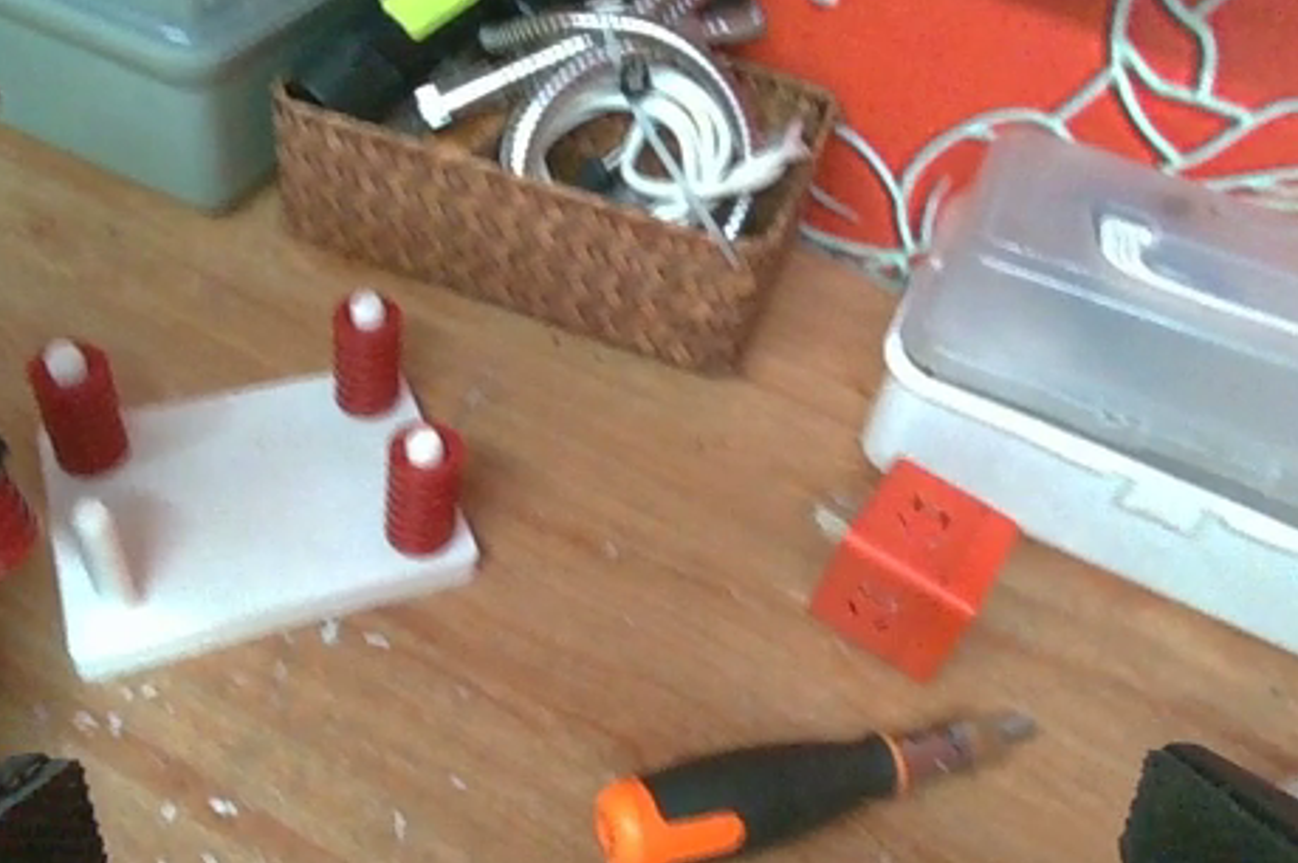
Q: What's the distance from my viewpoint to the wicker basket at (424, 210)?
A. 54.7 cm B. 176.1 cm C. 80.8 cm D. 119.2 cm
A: A.
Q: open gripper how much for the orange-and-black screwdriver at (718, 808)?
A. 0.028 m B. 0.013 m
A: A.
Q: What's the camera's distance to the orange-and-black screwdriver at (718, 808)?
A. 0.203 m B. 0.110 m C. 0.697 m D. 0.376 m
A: D.
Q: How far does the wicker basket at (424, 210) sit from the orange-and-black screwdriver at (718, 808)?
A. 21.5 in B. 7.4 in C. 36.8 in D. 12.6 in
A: D.
